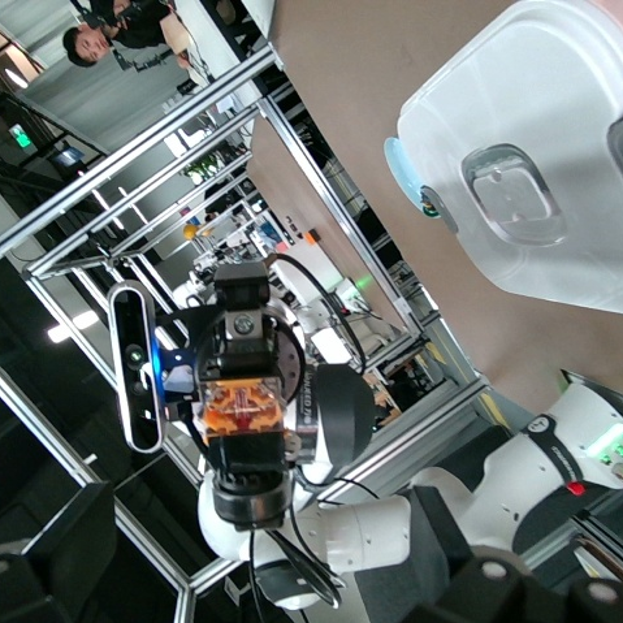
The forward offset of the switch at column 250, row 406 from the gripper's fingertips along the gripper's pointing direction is 4.7 cm.
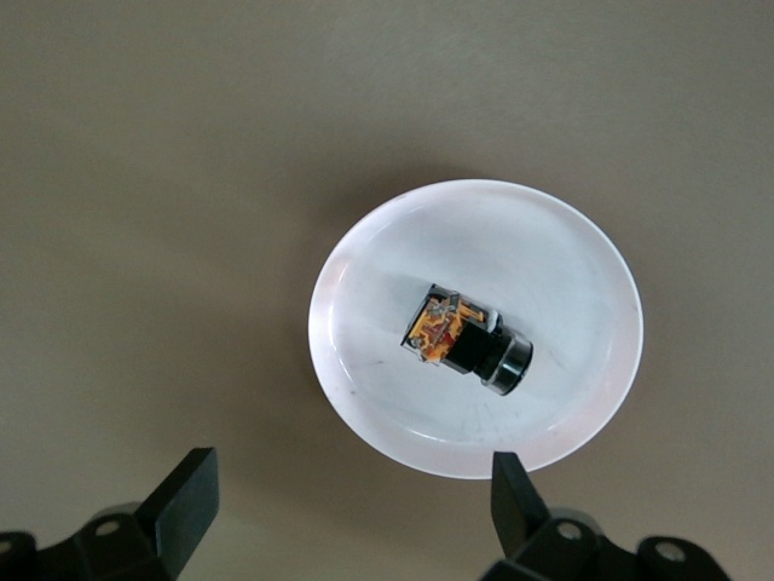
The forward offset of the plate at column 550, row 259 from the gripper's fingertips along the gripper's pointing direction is 10.0 cm.
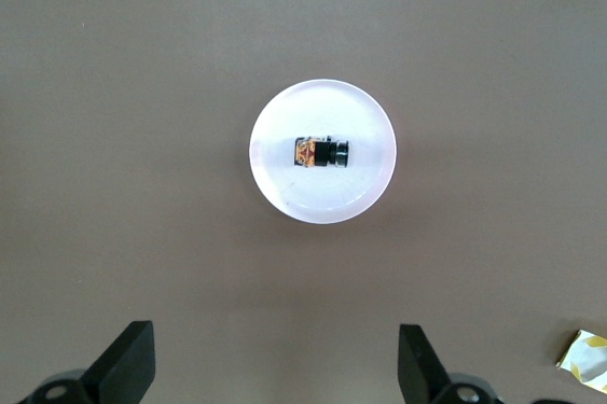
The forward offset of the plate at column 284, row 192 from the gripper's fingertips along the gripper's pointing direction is 39.5 cm.
